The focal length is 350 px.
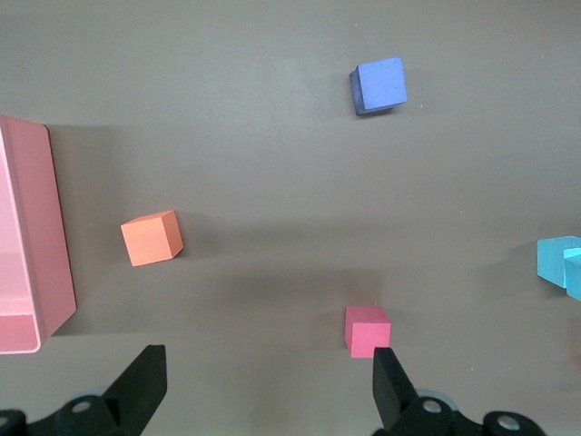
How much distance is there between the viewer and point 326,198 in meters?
0.55

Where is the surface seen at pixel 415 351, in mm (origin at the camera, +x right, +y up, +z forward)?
(212, -226, 610)

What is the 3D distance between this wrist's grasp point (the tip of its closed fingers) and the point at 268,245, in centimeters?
40.2

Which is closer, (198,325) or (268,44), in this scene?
(268,44)

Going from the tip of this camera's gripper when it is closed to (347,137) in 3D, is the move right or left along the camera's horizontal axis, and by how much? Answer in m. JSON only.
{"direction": "right", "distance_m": 0.092}

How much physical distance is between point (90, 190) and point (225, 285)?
0.26m

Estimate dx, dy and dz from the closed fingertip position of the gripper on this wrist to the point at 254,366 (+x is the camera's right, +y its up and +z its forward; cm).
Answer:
(-5.7, -18.7, 44.2)

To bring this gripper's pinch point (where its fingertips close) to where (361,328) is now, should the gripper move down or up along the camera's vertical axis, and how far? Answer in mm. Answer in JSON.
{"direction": "down", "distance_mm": 99}

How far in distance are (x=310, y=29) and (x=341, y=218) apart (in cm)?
28.3

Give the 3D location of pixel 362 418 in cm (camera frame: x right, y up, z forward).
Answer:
(12.5, -35.5, 63.2)

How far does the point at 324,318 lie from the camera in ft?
1.94

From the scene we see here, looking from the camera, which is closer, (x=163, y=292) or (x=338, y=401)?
(x=163, y=292)

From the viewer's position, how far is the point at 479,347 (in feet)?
2.01

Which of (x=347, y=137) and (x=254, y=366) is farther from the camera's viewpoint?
(x=254, y=366)

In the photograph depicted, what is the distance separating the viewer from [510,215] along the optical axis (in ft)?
1.86

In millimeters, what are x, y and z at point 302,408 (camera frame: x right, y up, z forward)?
(17, -333, 625)

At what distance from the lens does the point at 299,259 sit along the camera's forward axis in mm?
570

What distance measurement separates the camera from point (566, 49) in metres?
0.52

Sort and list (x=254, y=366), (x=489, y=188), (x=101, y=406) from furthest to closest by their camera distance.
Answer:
(x=254, y=366) > (x=489, y=188) > (x=101, y=406)

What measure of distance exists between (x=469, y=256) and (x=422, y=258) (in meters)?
0.08

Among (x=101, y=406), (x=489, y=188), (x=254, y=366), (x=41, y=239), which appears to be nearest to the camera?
(x=101, y=406)

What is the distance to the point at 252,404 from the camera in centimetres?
62.1

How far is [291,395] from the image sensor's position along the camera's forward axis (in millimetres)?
619

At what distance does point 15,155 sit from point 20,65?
0.507 feet

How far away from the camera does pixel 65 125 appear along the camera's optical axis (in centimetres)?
52.1

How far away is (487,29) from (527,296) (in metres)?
0.43

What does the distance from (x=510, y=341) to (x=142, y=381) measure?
669 millimetres
